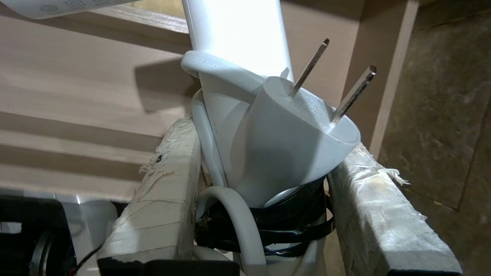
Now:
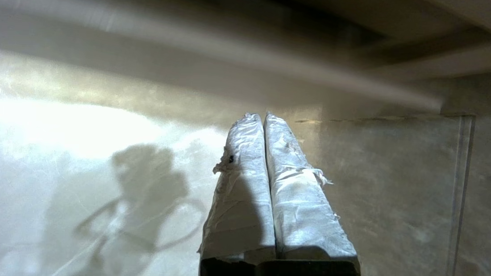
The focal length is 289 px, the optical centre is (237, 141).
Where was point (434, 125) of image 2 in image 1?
[487, 21]
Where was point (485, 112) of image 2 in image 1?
out of view
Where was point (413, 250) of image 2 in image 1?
[460, 111]
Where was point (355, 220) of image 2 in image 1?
[419, 104]
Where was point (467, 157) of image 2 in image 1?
out of view
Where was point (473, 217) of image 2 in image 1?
out of view
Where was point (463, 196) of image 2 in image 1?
out of view
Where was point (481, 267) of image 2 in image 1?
out of view
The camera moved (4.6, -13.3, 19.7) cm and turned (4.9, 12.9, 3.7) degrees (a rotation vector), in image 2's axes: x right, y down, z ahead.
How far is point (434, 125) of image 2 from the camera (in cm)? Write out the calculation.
In image 1: (487, 21)
Lens distortion: small
With the camera's turn undone = (487, 21) rotated by (-4.9, -12.9, -3.7) degrees = (379, 52)
Shift in y = 52 − 125 = -73 px
Pixels from centre = 52 − 141 = -89 px
Depth = (focal length × move down − pixels from centre × move ahead) / shift = (289 × (-13.3) − (-89) × 19.7) / (-73) = (-3843.7 − (-1753.3)) / (-73) = -2090.4 / (-73) = 28.6 cm
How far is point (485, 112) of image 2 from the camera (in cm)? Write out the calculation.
In image 1: out of view, so can't triangulate
Estimated depth ≈ 24.4 cm
